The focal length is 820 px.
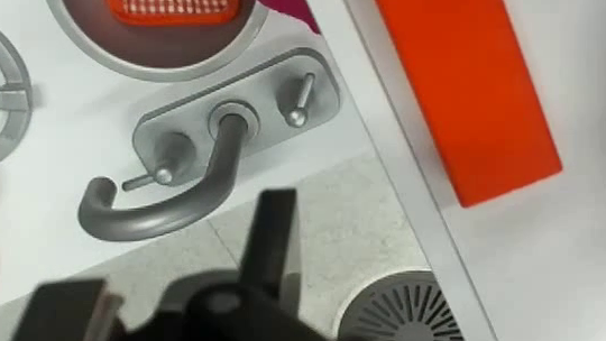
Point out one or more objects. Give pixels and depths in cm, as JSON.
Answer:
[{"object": "orange-red block", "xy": [448, 24], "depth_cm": 20.5}]

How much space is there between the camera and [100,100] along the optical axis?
2.074ft

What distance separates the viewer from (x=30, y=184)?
66.1cm

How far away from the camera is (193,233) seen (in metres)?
1.202

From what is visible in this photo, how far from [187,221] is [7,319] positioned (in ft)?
2.843

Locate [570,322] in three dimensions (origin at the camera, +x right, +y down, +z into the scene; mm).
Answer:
(81, 46, 245)

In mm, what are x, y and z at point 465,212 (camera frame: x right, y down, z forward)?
(47, 12, 234)

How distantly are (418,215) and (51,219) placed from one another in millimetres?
495

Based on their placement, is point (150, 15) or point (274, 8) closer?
point (274, 8)

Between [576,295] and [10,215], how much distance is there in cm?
53.0

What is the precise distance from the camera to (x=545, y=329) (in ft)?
0.810

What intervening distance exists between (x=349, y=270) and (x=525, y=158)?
3.286ft

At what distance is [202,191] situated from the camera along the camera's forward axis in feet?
1.651

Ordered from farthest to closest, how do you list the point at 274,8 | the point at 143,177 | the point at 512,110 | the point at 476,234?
the point at 143,177 → the point at 274,8 → the point at 476,234 → the point at 512,110

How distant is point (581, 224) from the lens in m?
0.232

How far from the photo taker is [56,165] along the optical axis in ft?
2.146

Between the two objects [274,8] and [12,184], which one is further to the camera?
[12,184]

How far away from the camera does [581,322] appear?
0.245 metres
